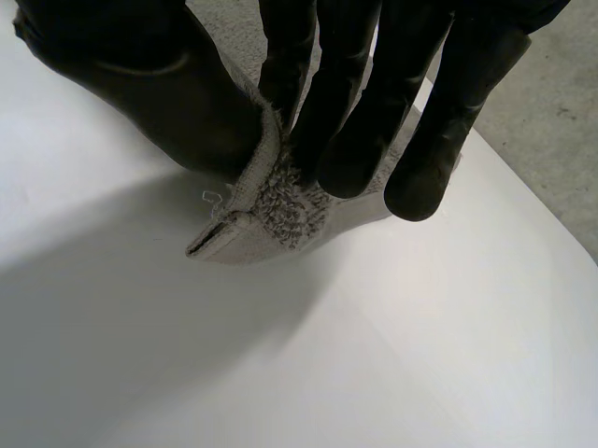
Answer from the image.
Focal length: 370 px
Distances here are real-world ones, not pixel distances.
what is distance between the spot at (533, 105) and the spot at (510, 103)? approx. 3.2 centimetres
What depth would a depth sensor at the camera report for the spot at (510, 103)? approx. 58.6 centimetres
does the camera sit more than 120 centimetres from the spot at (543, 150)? no
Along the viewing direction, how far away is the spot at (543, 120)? approx. 57.3 centimetres
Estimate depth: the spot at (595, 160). approx. 55.7 centimetres
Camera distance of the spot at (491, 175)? approx. 52.2 centimetres
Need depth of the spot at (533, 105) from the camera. approx. 57.3 centimetres
